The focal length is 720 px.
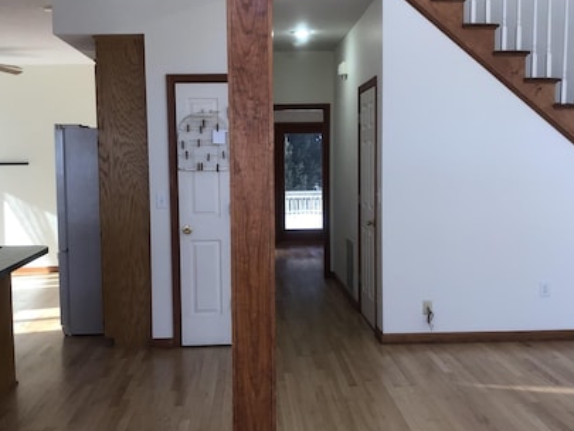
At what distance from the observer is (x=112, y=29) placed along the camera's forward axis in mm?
5311

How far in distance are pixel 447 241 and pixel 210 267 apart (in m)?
1.78

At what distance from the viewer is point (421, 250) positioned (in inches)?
211

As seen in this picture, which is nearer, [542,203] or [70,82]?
[542,203]

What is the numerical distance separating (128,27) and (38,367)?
253 centimetres

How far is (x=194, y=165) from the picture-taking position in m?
5.41

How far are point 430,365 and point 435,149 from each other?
5.13 feet

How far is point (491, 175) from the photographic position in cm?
536

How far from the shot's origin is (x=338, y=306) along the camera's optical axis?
6.92m

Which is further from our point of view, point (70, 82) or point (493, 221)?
point (70, 82)

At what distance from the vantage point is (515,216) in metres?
5.38

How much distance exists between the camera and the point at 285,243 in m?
12.3

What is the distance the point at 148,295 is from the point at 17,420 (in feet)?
5.65

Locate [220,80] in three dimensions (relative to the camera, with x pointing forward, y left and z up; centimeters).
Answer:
(536, 49, 100)

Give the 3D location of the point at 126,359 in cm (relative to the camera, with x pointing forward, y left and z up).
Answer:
(518, 116, -104)

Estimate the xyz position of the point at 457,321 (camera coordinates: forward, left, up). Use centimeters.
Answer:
(542, -127, -79)

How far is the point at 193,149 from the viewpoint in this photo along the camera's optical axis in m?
5.41

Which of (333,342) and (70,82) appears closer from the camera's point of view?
(333,342)

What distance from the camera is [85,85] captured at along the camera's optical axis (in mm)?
9133

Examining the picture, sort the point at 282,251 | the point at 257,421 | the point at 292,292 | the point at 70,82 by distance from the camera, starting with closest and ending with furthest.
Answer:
the point at 257,421
the point at 292,292
the point at 70,82
the point at 282,251

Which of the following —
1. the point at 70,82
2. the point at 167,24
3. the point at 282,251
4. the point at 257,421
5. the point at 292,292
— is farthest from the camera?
the point at 282,251

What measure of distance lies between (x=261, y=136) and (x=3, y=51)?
621cm

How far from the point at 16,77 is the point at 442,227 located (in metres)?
6.14
